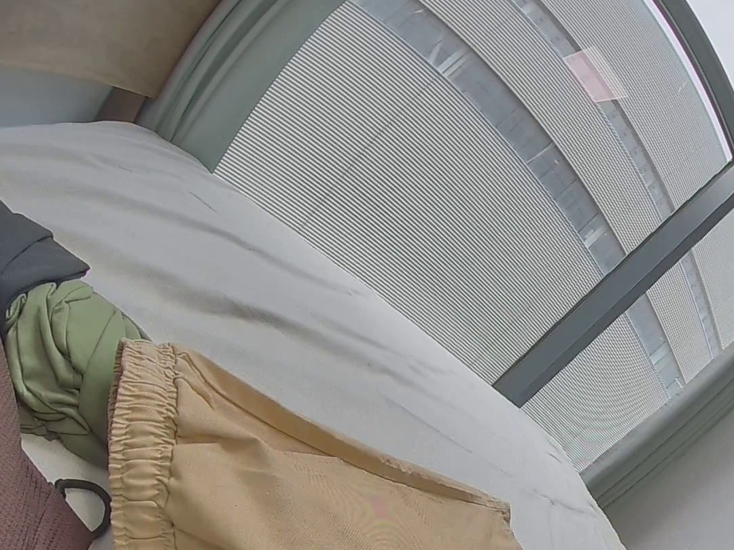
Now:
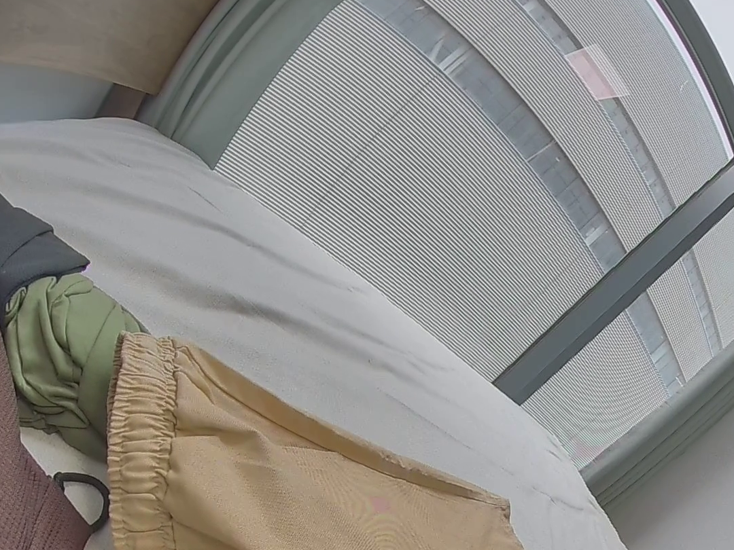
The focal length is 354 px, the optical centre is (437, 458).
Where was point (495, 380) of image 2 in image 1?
[495, 383]
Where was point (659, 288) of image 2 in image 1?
[659, 290]
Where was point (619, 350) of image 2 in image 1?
[618, 352]
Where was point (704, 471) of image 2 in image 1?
[704, 473]
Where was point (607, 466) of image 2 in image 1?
[607, 468]
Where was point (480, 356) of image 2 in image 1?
[480, 358]
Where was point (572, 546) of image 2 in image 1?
[572, 549]
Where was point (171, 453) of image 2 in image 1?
[172, 461]
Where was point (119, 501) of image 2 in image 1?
[120, 508]
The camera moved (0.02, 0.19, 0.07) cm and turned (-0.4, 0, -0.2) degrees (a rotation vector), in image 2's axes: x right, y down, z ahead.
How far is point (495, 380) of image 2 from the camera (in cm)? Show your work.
Same point in image 1: (495, 383)
Lens distortion: small
With the camera's turn undone = (495, 383) rotated by (0.4, 0, 0.2) degrees = (495, 381)
Disparity in y = 381 - 380 = 1 px, too small to triangulate
Estimated depth: about 139.5 cm
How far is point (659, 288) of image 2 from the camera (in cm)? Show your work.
Same point in image 1: (659, 290)
Lens distortion: too large to triangulate
Estimated depth: about 118.2 cm
